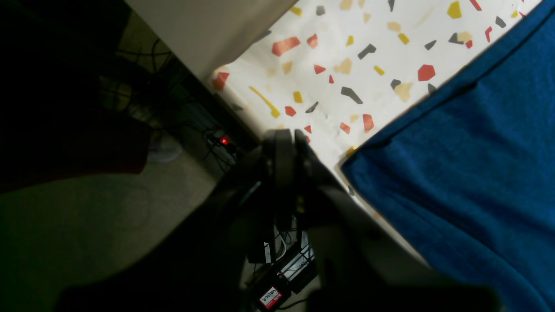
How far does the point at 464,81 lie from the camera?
186 mm

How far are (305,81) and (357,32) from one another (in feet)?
0.179

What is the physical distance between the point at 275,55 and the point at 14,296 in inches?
62.23

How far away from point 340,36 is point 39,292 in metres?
1.522

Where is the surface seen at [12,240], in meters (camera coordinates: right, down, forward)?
(-1.155, 0.352, 0.985)

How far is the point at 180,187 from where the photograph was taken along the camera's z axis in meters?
0.973

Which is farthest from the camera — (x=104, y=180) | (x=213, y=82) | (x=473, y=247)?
(x=104, y=180)

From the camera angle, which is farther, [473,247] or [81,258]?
[81,258]

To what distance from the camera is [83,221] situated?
0.979 metres

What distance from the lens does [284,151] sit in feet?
0.331

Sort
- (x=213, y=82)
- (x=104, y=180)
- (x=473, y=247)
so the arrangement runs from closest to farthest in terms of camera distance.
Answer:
(x=213, y=82)
(x=473, y=247)
(x=104, y=180)

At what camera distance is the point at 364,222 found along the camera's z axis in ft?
0.220

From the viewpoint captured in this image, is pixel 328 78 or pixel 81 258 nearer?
pixel 328 78

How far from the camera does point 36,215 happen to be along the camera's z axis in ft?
3.218

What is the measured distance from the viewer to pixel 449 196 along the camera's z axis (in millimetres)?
188

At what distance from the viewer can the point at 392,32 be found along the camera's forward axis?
18.2 centimetres

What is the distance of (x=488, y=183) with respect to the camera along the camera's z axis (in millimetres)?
191

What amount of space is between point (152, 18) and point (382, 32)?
0.179 meters

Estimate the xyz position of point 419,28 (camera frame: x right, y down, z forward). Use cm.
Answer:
(10.7, -10.2, 18.2)

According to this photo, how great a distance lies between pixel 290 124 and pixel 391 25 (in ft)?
0.364

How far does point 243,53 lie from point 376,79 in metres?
0.105

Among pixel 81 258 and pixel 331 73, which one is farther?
pixel 81 258

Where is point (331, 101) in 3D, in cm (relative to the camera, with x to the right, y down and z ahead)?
(3.9, -4.5, 18.6)
